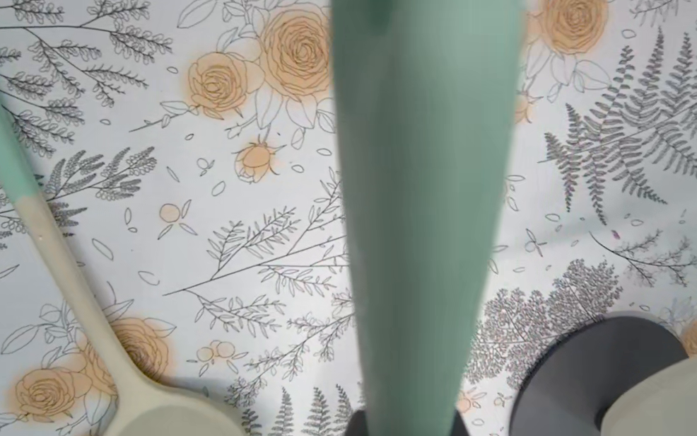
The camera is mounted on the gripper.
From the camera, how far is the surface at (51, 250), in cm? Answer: The surface at (51, 250) sits about 23.2 cm away.
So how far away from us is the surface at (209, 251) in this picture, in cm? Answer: Somewhere near 25.8 cm.
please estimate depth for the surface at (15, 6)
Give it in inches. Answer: That's 8.3 in.
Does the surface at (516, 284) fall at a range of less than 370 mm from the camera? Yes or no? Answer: Yes
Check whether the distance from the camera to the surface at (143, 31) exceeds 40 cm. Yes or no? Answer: No
